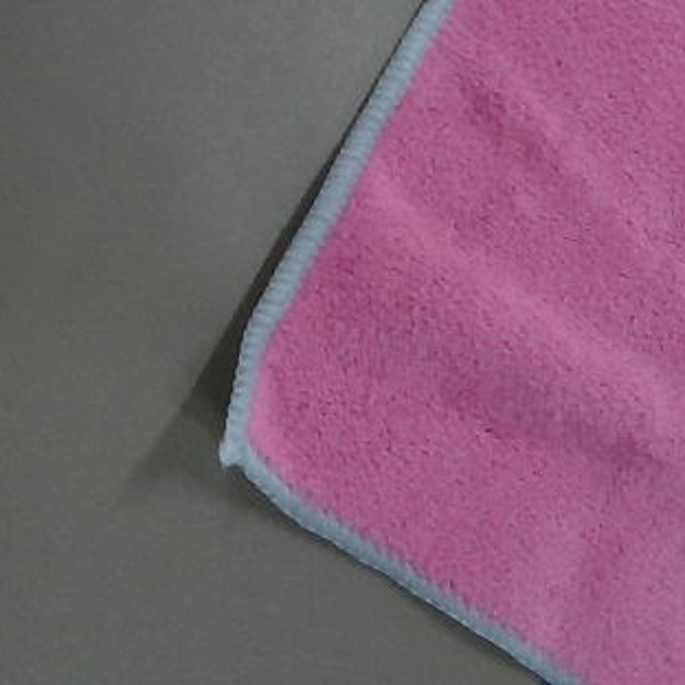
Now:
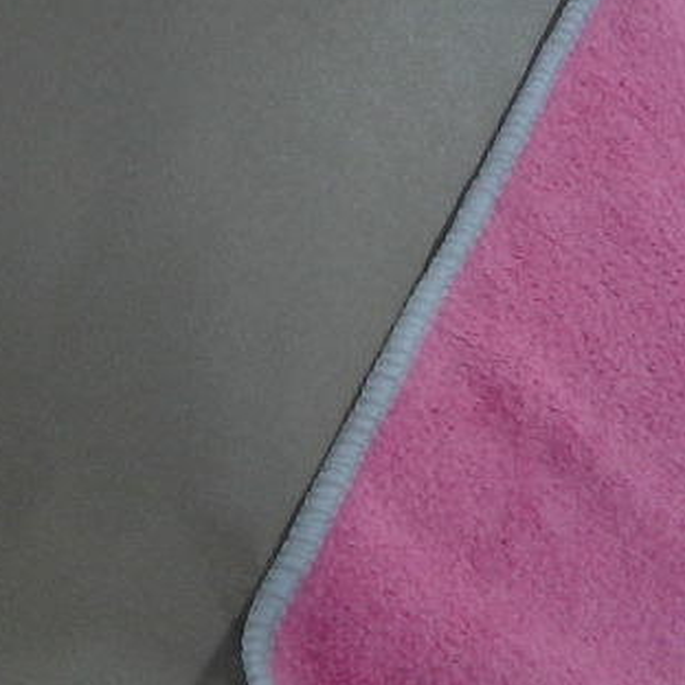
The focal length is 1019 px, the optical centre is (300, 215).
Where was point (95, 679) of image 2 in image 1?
[166, 286]
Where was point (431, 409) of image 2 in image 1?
[430, 108]
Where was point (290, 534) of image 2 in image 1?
[316, 194]
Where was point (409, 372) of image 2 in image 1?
[413, 76]
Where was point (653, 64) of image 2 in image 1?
out of view
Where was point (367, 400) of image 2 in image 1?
[379, 96]
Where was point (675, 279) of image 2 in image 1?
[636, 23]
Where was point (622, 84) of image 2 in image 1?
out of view
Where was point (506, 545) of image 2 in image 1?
[486, 220]
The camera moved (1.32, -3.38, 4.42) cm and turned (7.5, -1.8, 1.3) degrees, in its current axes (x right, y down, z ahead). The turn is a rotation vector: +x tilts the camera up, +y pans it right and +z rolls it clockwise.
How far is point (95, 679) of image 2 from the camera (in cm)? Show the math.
Same point in image 1: (166, 286)
Lens distortion: small
Without the rotation = (166, 286) rotated by (-7.5, 1.8, -1.3) degrees = (200, 424)
Disparity in y = 424 - 679 = -255 px
Pixels from centre = 424 - 215 = 209 px
Depth = (focal length × move down - pixels from centre × move ahead) / disparity = (1019 × (-3.38) - 209 × 4.42) / (-255) = (-3444.22 - 923.78) / (-255) = -4368 / (-255) = 17.1 cm
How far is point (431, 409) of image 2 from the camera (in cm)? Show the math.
Same point in image 1: (430, 108)
Lens distortion: small
Without the rotation = (430, 108) rotated by (-7.5, 1.8, -1.3) degrees = (461, 238)
Disparity in y = 238 - 409 = -171 px
Pixels from centre = 238 - 215 = 23 px
Depth = (focal length × move down - pixels from centre × move ahead) / disparity = (1019 × (-3.38) - 23 × 4.42) / (-171) = (-3444.22 - 101.66) / (-171) = -3545.88 / (-171) = 20.7 cm
